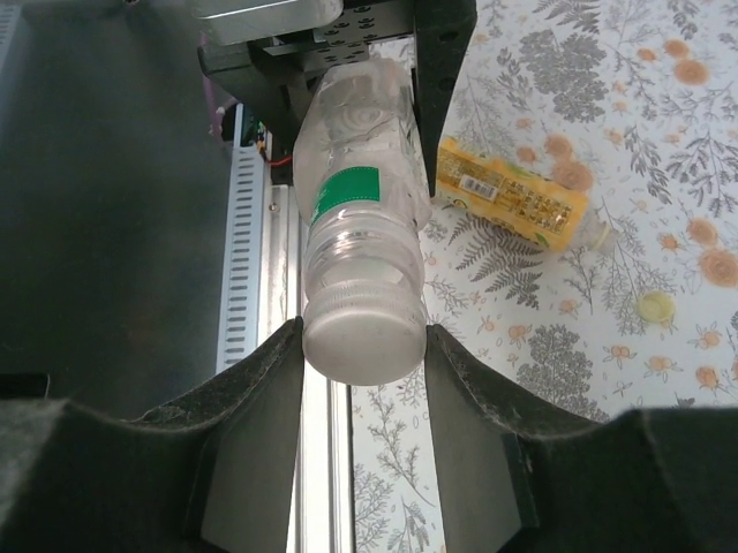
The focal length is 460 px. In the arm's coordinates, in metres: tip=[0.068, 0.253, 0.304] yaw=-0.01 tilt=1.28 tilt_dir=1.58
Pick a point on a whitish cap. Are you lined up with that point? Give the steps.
Whitish cap: pixel (360, 339)
Spot straight below the gripper: (365, 333)
Error right in the picture ≈ -0.002 m
Error up in the picture ≈ -0.004 m
Picture right, in the arm's axes = (cos(yaw), sin(yaw)) = (cos(-0.01), sin(-0.01)) = (1.000, -0.010)
Picture up, in the arm's axes = (-sin(yaw), cos(yaw)) = (0.010, 1.000)
Move = error right * picture right + error up * picture up = -0.002 * (1.000, -0.010) + (-0.004) * (0.010, 1.000) = (-0.002, -0.004) m
New position = tip + move = (0.068, 0.253) + (-0.002, -0.004) = (0.066, 0.249) m
Distance to move = sqrt((-0.002)^2 + (-0.004)^2) = 0.004 m
Lined up (within 0.02 m)? 0.004 < 0.02, so yes
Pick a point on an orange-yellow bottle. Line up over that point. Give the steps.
Orange-yellow bottle: pixel (507, 190)
Spot straight below the gripper: (365, 333)
Error right in the picture ≈ 0.120 m
Error up in the picture ≈ 0.207 m
Picture right, in the arm's axes = (cos(yaw), sin(yaw)) = (cos(-0.01), sin(-0.01)) = (1.000, -0.010)
Picture up, in the arm's axes = (-sin(yaw), cos(yaw)) = (0.010, 1.000)
Move = error right * picture right + error up * picture up = 0.120 * (1.000, -0.010) + 0.207 * (0.010, 1.000) = (0.122, 0.206) m
New position = tip + move = (0.068, 0.253) + (0.122, 0.206) = (0.190, 0.459) m
Distance to move = sqrt(0.122^2 + 0.206^2) = 0.239 m
Lined up already (within 0.02 m)? 0.239 >= 0.02, so no
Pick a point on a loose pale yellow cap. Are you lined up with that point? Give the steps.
Loose pale yellow cap: pixel (655, 305)
Spot straight below the gripper: (365, 333)
Error right in the picture ≈ 0.268 m
Error up in the picture ≈ 0.110 m
Picture right, in the arm's axes = (cos(yaw), sin(yaw)) = (cos(-0.01), sin(-0.01)) = (1.000, -0.010)
Picture up, in the arm's axes = (-sin(yaw), cos(yaw)) = (0.010, 1.000)
Move = error right * picture right + error up * picture up = 0.268 * (1.000, -0.010) + 0.110 * (0.010, 1.000) = (0.269, 0.107) m
New position = tip + move = (0.068, 0.253) + (0.269, 0.107) = (0.337, 0.360) m
Distance to move = sqrt(0.269^2 + 0.107^2) = 0.289 m
Lined up (within 0.02 m)? 0.289 >= 0.02, so no
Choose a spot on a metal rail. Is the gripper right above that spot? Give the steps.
Metal rail: pixel (281, 265)
Spot straight below the gripper: (365, 333)
Error right in the picture ≈ -0.110 m
Error up in the picture ≈ 0.161 m
Picture right, in the arm's axes = (cos(yaw), sin(yaw)) = (cos(-0.01), sin(-0.01)) = (1.000, -0.010)
Picture up, in the arm's axes = (-sin(yaw), cos(yaw)) = (0.010, 1.000)
Move = error right * picture right + error up * picture up = -0.110 * (1.000, -0.010) + 0.161 * (0.010, 1.000) = (-0.108, 0.162) m
New position = tip + move = (0.068, 0.253) + (-0.108, 0.162) = (-0.040, 0.415) m
Distance to move = sqrt((-0.108)^2 + 0.162^2) = 0.195 m
Lined up (within 0.02 m)? 0.195 >= 0.02, so no
